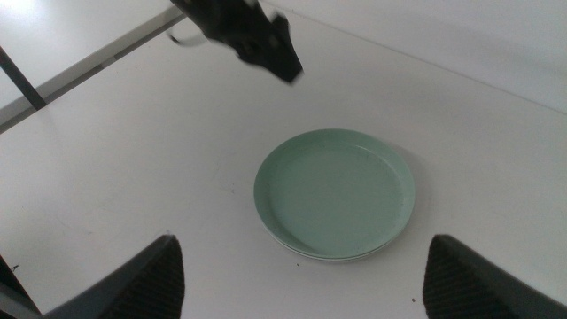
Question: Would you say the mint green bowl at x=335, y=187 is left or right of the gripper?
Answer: Right.

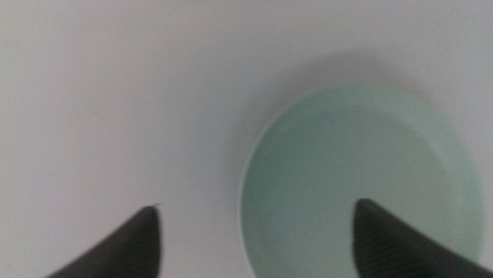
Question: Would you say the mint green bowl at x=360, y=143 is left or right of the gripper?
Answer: Right.

